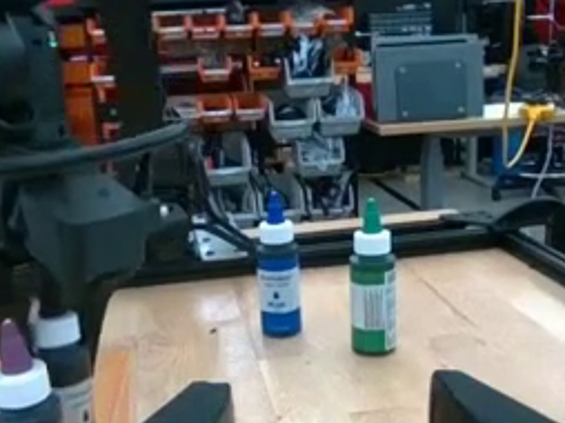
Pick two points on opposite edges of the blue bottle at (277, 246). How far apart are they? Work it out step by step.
Real size ≈ 11.8 cm
Endpoints: (275, 192), (281, 337)
Apparent size = √((281 - 275)² + (337 - 192)²) = 145 px
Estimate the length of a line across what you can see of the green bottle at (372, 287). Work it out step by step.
Real size ≈ 11.8 cm
Endpoints: (372, 199), (372, 355)
Apparent size = 355 - 199 = 156 px
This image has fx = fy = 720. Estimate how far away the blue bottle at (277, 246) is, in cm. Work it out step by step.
Depth = focal length × real size / apparent size = 720 × 11.8 / 145 = 58.6 cm
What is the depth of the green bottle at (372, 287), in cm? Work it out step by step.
Depth = focal length × real size / apparent size = 720 × 11.8 / 156 = 54.5 cm
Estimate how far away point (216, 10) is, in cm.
214.9
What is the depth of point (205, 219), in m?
0.781
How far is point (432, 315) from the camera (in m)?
0.620
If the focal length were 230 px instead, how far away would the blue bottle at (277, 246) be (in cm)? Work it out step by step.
Depth = focal length × real size / apparent size = 230 × 11.8 / 145 = 18.7 cm
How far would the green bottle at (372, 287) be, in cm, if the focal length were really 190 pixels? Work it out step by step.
Depth = focal length × real size / apparent size = 190 × 11.8 / 156 = 14.4 cm
